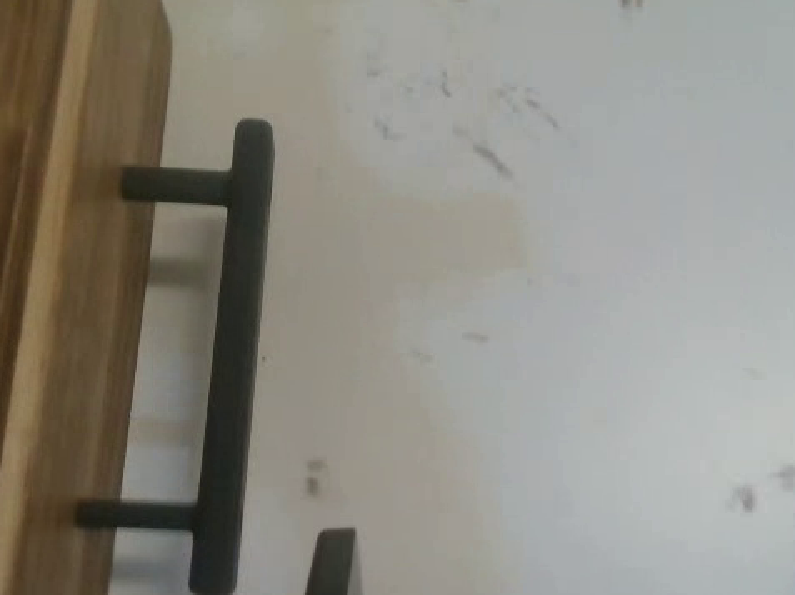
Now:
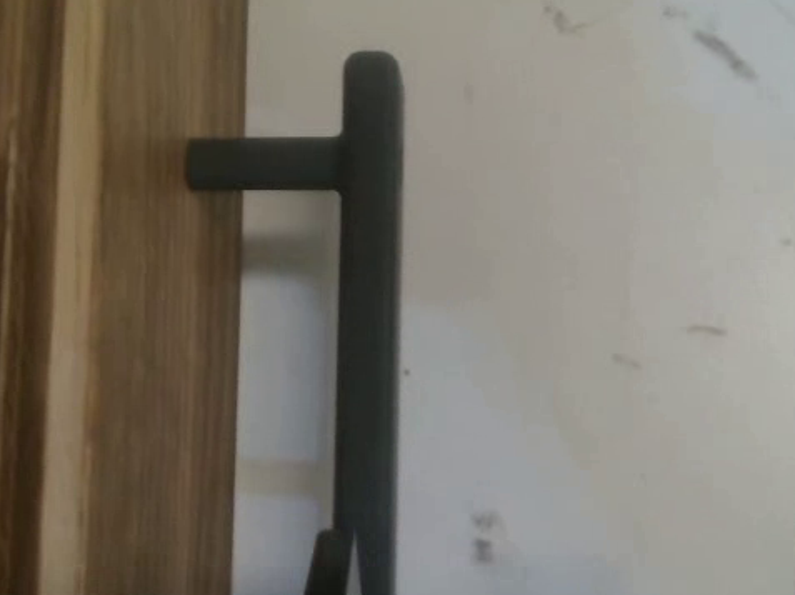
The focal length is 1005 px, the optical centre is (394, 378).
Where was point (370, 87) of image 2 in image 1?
[254, 141]
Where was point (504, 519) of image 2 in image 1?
[328, 464]
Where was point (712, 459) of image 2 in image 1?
[477, 426]
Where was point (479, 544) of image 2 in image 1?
[310, 481]
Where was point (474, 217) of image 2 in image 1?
[319, 254]
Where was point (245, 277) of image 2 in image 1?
[150, 280]
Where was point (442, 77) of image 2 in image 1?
[302, 160]
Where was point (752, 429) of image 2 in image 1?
[504, 406]
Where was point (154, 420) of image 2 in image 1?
[88, 338]
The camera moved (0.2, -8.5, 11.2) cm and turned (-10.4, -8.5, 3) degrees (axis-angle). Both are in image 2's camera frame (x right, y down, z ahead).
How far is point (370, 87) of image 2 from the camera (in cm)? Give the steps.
Same point in image 1: (254, 141)
Lens distortion: small
Corrected for the turn = (254, 141) rotated by (10.4, 8.5, -3) degrees = (383, -55)
Shift in y = -55 - 87 = -142 px
Pixels from centre = -55 - 378 = -433 px
Depth = (focal length * move down - pixels from centre * move ahead) / shift = (1005 * (-8.5) - (-433) * 11.2) / (-142) = (-8542.5 - (-4849.6)) / (-142) = -3692.9 / (-142) = 26.0 cm
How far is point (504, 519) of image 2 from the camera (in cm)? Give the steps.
Same point in image 1: (328, 464)
Lens distortion: small
Corrected for the turn = (328, 464) rotated by (10.4, 8.5, -3) degrees = (478, 280)
Shift in y = 280 - 519 = -239 px
Pixels from centre = 280 - 378 = -98 px
Depth = (focal length * move down - pixels from centre * move ahead) / shift = (1005 * (-8.5) - (-98) * 11.2) / (-239) = (-8542.5 - (-1097.6)) / (-239) = -7444.9 / (-239) = 31.2 cm
